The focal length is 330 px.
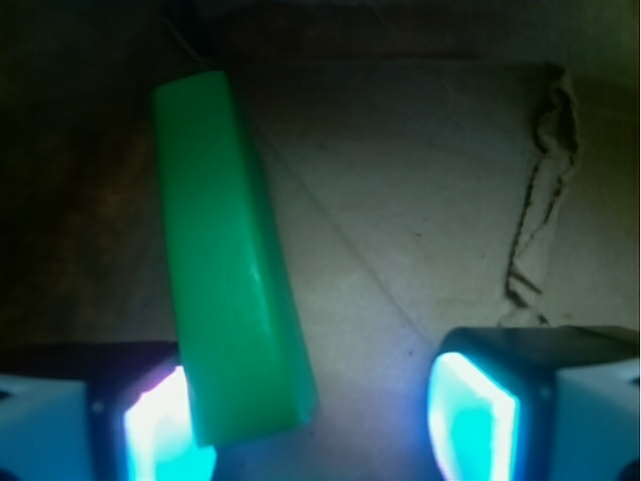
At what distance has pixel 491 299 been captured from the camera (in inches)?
3.23

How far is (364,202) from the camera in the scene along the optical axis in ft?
0.301

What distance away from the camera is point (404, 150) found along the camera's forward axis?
94mm

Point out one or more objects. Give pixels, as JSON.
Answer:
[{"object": "green block", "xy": [231, 272]}]

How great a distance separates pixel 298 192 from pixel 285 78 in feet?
0.127

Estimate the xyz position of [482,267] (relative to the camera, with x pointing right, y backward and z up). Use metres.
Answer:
(0.046, -0.084, -0.006)

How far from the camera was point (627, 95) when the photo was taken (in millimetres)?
88

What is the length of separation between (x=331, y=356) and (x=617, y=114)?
0.366 feet

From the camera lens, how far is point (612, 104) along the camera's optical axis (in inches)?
3.53

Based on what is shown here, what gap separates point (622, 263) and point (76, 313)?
0.152m

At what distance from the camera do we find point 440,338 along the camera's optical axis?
0.266ft

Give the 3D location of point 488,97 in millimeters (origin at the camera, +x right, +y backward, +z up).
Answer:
(55, -95, 44)

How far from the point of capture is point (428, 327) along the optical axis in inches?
3.23

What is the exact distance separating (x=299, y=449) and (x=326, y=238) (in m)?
0.053

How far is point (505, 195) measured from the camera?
0.088 m
